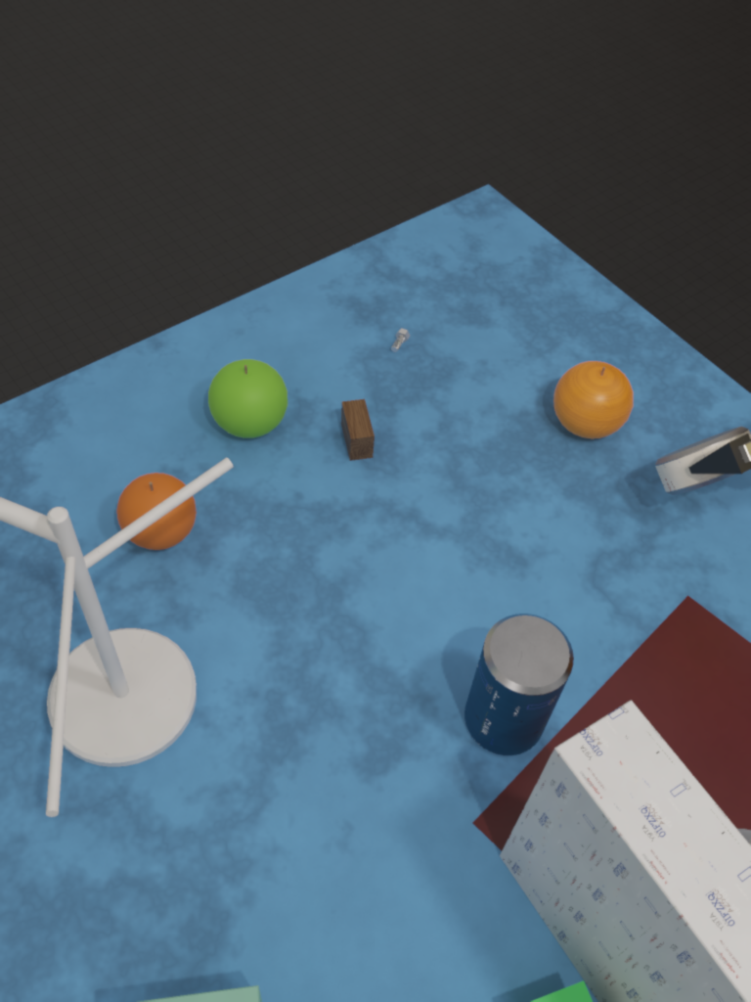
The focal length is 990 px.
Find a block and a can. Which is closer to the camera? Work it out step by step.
Block: pixel (357, 430), depth ≈ 94.8 cm
Can: pixel (517, 683), depth ≈ 70.2 cm
Compare the depths: 70.2 < 94.8
Answer: can
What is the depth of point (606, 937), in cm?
63.0
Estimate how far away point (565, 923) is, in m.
0.685
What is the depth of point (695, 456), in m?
0.846
